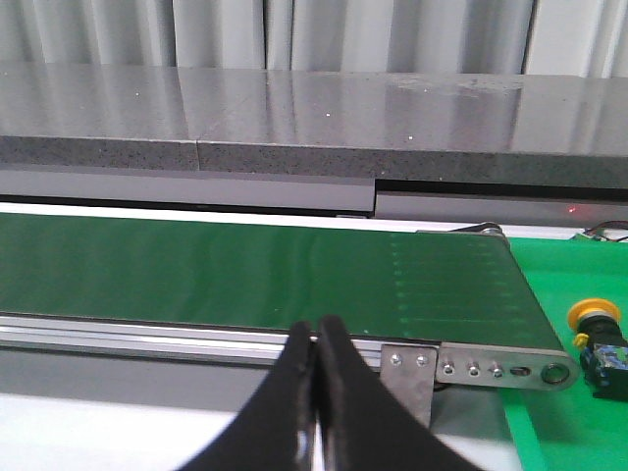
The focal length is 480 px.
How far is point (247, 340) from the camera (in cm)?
30.9
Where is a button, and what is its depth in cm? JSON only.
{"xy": [599, 337], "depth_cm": 36.2}
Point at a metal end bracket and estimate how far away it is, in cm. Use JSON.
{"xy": [491, 366], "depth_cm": 29.0}
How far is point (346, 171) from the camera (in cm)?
58.8
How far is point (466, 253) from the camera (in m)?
0.395
